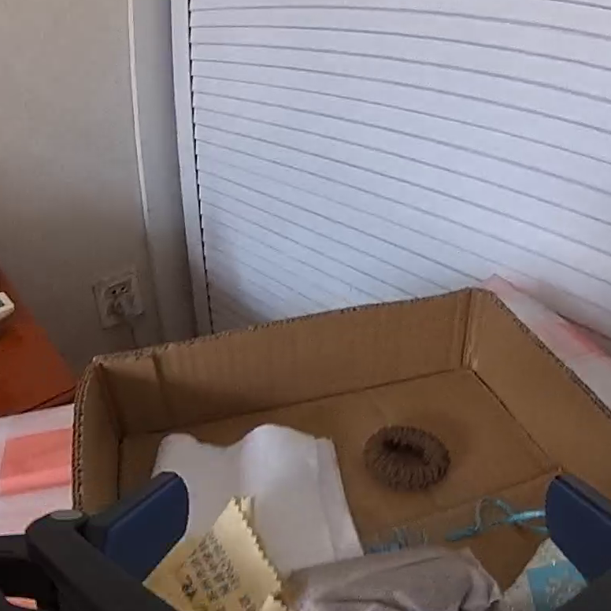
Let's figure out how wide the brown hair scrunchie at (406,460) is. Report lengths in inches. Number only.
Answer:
1.9
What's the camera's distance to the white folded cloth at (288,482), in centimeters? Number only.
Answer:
29.5
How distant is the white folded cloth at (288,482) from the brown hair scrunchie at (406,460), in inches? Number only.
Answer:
2.6
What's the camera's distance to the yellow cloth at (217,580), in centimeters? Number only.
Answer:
23.5
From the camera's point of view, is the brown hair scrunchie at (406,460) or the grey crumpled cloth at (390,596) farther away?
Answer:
brown hair scrunchie
